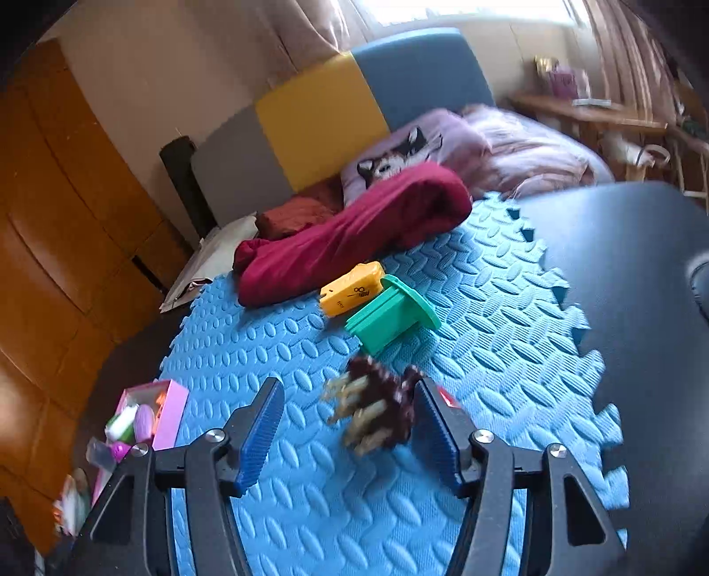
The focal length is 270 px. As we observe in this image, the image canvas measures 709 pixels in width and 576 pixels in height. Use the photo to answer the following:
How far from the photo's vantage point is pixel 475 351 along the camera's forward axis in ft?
0.62

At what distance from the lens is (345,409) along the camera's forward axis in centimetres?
14.9

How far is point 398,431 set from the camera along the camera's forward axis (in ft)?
0.46

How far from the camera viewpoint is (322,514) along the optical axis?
0.492 feet

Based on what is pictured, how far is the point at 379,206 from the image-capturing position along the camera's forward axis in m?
0.28

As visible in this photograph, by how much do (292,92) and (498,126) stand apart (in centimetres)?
63.9

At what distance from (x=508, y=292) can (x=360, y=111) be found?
2.477ft

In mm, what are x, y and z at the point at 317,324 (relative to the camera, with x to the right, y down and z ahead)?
(-32, 15, 282)

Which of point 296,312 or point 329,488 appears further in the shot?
point 296,312

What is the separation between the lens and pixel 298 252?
1.084ft

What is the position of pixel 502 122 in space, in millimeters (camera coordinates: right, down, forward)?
(346, -420, 428)

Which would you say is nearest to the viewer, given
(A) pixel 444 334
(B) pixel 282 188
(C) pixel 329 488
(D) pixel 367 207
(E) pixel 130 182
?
(C) pixel 329 488

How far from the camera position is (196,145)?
3.146ft

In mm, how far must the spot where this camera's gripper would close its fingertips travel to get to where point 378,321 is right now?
85

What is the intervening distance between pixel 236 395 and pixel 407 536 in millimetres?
214

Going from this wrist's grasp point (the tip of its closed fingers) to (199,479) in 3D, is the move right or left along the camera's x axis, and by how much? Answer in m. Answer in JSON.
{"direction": "left", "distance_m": 0.040}

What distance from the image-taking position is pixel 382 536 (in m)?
0.13

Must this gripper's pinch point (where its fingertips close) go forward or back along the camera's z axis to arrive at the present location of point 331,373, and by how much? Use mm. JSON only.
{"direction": "forward", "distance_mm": 103}

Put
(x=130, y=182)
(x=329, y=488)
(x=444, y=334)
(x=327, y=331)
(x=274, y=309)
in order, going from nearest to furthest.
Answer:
(x=329, y=488)
(x=444, y=334)
(x=327, y=331)
(x=274, y=309)
(x=130, y=182)

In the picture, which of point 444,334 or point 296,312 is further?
point 296,312

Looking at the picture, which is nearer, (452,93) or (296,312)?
(296,312)

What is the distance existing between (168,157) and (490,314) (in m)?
1.33

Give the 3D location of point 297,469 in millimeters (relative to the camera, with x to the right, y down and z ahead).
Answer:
(-39, 123, 182)

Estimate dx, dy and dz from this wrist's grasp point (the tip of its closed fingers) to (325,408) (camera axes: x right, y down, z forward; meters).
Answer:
(-0.019, 0.044, 0.081)

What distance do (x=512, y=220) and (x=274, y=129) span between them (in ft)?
2.67

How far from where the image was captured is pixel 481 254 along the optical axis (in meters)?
0.25

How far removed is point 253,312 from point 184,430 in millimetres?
181
